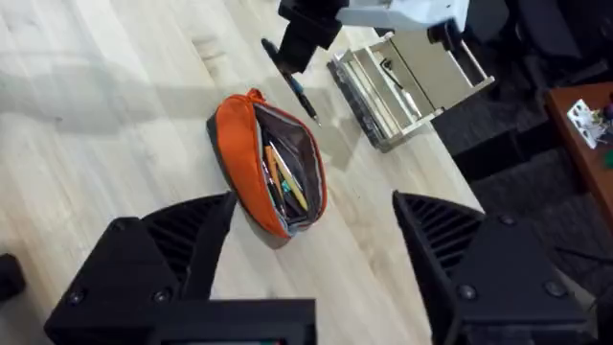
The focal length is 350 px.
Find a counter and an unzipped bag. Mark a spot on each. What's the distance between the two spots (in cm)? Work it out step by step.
Counter: pixel (86, 125), depth ≈ 47.3 cm
Unzipped bag: pixel (270, 176), depth ≈ 52.1 cm
Difference in the image plane ≈ 25.3 cm
Depth difference = 52.1 − 47.3 = 4.8 cm
Straight-line distance = √(difference in the image plane² + depth difference²) = √(25.3² + 4.8²) = 25.8 cm
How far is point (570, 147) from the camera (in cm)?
119.6
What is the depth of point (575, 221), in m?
2.339
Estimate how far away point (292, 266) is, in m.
0.527
